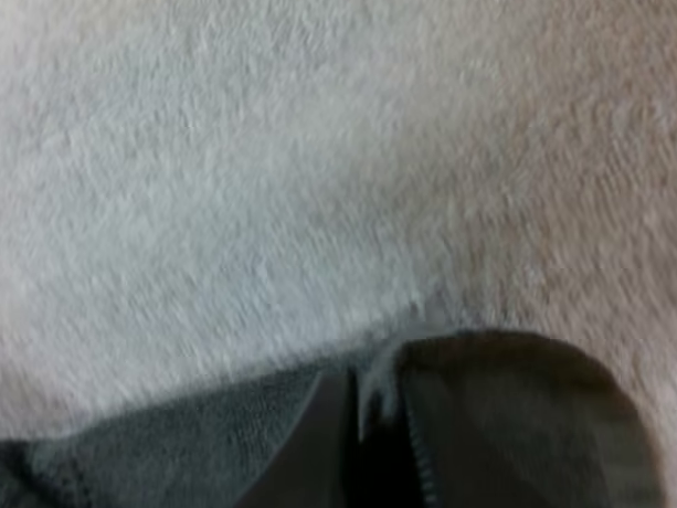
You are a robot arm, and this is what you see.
For the log: distance between the spot at pixel (204, 348) and the spot at pixel (51, 75)?
[A] 0.050m
[B] 0.140m
[C] 0.083m
B
What distance is there between the spot at pixel (32, 328) and the spot at pixel (578, 434)?
[A] 0.156m
[B] 0.229m
[C] 0.106m
B
How far away does the spot at pixel (204, 348) sit from the point where this was shot?
[A] 0.258m
[B] 0.120m
A
